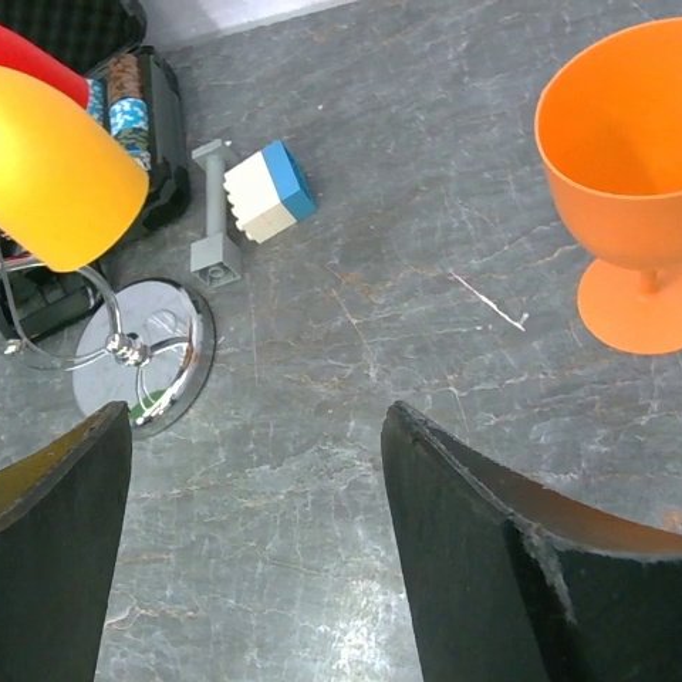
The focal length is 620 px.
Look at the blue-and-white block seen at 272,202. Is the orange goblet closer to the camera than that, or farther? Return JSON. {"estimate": "closer"}
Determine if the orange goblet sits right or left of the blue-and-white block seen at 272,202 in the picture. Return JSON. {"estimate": "right"}
